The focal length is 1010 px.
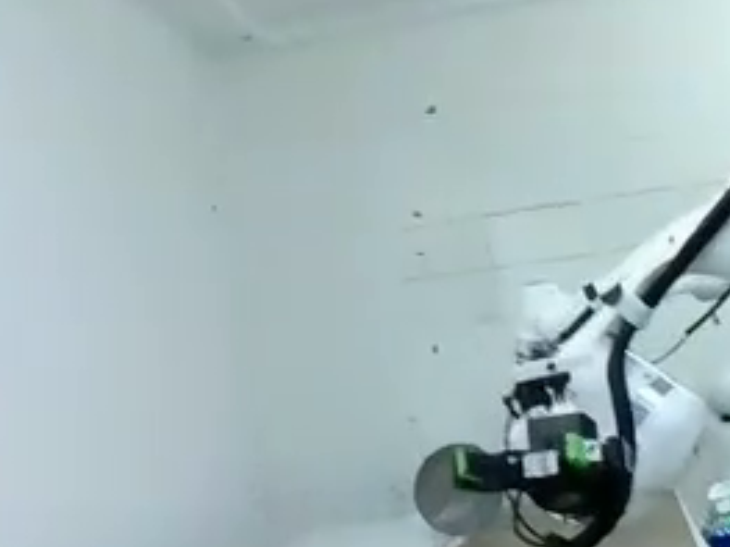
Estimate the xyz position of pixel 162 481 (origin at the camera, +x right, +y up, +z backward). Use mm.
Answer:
(-575, -573, -2744)

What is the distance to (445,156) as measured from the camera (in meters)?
3.361

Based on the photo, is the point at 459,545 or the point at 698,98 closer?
the point at 459,545

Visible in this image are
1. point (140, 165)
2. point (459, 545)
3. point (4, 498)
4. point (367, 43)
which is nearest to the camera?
point (4, 498)

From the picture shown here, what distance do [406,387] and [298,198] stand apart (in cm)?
74.4

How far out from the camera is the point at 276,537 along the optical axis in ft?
10.881

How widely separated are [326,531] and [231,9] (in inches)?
69.63

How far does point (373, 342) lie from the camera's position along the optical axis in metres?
3.340

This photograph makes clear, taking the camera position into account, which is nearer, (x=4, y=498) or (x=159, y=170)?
(x=4, y=498)

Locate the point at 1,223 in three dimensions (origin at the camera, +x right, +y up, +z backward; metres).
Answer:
(-0.849, 0.129, -2.250)

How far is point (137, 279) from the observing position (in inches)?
112.46

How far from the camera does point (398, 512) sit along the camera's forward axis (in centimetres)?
326.2

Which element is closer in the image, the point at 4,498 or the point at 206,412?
the point at 4,498

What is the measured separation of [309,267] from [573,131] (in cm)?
99.5

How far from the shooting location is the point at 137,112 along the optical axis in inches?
119.59

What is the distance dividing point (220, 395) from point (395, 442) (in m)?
0.597

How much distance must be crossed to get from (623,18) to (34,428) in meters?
2.301

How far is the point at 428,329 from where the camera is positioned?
10.864ft

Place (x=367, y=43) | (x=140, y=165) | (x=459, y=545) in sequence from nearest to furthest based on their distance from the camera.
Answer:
(x=459, y=545) < (x=140, y=165) < (x=367, y=43)

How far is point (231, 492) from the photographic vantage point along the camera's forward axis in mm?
3189

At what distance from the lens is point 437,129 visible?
337.6cm

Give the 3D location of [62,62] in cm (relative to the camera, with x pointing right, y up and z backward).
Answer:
(-82.8, 58.3, -263.5)

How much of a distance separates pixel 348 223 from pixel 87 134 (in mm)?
1013
